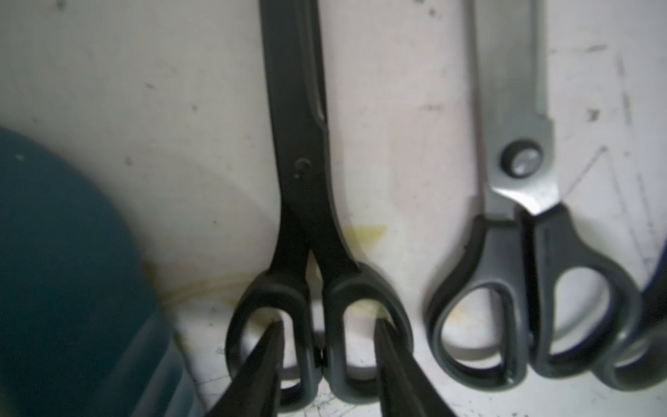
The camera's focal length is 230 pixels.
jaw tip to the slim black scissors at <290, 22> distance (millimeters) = 99
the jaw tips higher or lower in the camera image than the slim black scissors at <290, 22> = lower
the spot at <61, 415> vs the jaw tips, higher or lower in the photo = lower
